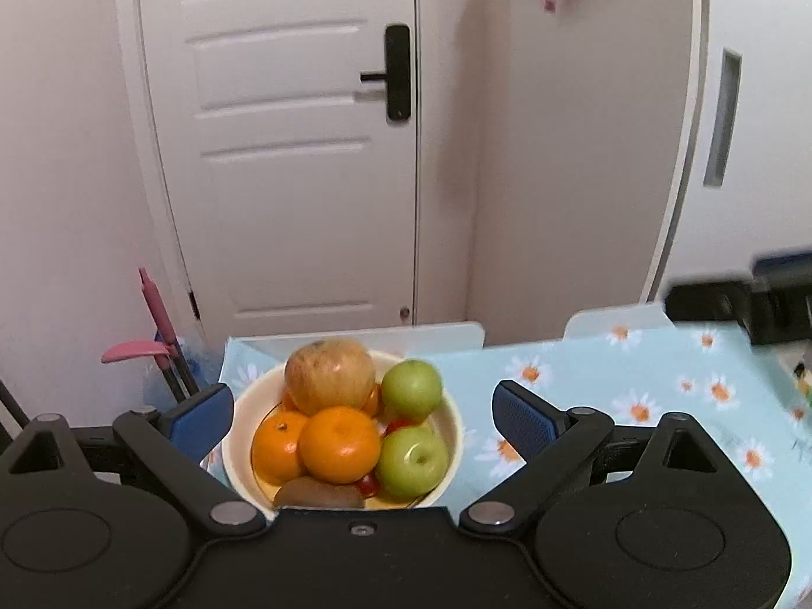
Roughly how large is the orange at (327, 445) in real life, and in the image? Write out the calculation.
Actual size ≈ 5.7 cm
Opposite edges: (299, 445), (380, 445)
Size in pixels = 380 - 299 = 81 px
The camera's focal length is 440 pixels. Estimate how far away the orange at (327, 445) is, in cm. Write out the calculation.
Depth = focal length * actual size / size in pixels = 440 * 5.7 / 81 = 31.0 cm
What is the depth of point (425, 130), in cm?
118.6
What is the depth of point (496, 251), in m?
1.201
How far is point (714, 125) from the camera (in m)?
0.414
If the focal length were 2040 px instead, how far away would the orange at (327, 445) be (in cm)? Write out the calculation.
Depth = focal length * actual size / size in pixels = 2040 * 5.7 / 81 = 143.6 cm
